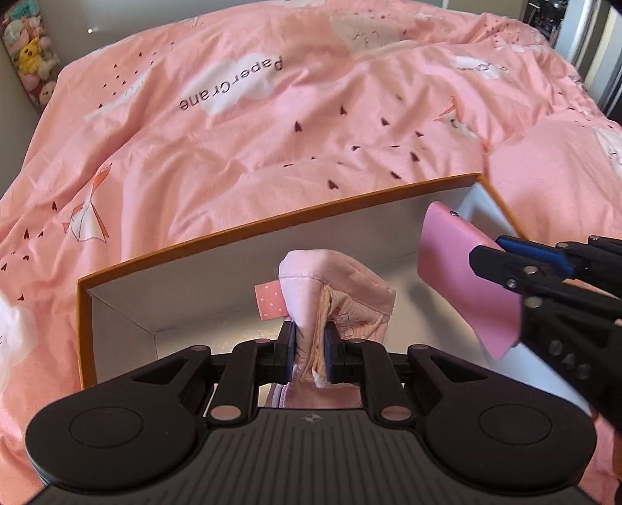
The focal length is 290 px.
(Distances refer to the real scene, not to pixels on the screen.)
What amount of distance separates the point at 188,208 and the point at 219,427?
0.27 metres

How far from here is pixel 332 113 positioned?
349 millimetres

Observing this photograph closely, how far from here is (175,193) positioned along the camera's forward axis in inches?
11.69

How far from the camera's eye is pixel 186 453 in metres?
0.04

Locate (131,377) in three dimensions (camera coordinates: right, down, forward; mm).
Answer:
(-51, 34, 66)

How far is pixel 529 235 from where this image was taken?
23.3 centimetres

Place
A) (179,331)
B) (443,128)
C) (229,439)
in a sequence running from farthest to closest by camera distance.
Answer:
(443,128)
(179,331)
(229,439)

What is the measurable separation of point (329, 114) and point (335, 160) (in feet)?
0.27

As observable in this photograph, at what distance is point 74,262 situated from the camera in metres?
0.25

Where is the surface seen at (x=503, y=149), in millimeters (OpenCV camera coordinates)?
(257, -147, 306)

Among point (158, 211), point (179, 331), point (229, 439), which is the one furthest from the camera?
point (158, 211)

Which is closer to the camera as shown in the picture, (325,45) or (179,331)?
(179,331)

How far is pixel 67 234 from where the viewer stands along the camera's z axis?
263mm

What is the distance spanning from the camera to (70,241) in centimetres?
25.5

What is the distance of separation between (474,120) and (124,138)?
1.807ft

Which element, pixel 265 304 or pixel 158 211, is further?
pixel 158 211

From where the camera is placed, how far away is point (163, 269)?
163mm

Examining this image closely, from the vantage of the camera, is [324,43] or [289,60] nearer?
[289,60]

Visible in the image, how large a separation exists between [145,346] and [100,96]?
0.64 metres

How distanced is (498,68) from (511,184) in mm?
418

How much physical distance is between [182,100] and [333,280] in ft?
1.31

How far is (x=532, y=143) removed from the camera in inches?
10.87

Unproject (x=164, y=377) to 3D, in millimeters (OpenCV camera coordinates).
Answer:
(-45, 36, 75)
